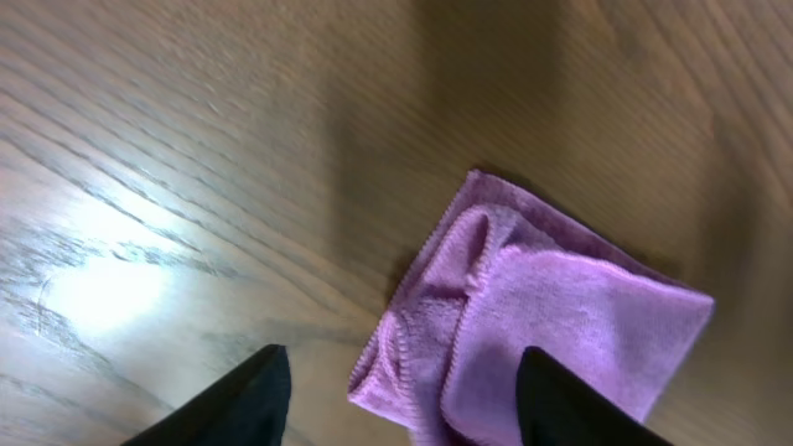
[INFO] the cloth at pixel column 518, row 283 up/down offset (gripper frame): 31 mm down
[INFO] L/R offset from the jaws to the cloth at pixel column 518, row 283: 54 mm right
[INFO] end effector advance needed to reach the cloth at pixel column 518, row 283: 80 mm
